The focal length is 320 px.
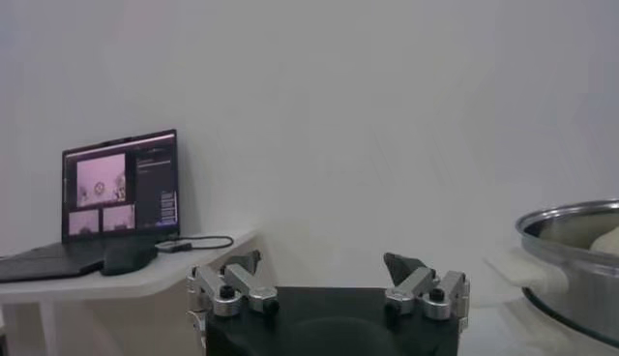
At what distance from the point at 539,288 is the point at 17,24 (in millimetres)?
1343

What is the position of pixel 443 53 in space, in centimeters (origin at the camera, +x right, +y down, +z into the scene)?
(26.5, -25.1, 63.2)

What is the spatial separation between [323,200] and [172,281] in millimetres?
352

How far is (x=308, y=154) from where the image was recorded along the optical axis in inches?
27.82

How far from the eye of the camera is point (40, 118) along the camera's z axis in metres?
0.899

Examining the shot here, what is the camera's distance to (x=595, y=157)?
56.5cm

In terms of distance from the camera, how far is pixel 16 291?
470mm

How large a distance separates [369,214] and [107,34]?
2.702 feet

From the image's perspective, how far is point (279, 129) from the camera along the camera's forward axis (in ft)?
2.371

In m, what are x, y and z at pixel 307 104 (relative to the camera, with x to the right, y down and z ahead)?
(-0.009, -0.165, 0.706)

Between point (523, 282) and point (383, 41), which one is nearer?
point (523, 282)

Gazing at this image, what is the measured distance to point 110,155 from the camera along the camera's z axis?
80.1 cm

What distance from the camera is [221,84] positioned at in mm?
757

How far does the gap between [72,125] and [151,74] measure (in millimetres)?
288

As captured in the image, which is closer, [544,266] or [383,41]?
[544,266]

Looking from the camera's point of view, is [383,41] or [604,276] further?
[383,41]

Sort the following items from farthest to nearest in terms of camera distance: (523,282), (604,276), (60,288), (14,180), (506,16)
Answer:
(14,180)
(506,16)
(60,288)
(523,282)
(604,276)

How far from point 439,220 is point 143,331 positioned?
78.8cm

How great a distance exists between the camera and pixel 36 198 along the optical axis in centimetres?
90.8

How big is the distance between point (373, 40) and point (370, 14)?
54 mm

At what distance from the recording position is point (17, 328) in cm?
74.0

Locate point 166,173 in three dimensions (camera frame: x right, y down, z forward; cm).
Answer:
(-34.3, -1.4, 75.5)

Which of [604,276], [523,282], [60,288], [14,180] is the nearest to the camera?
[604,276]
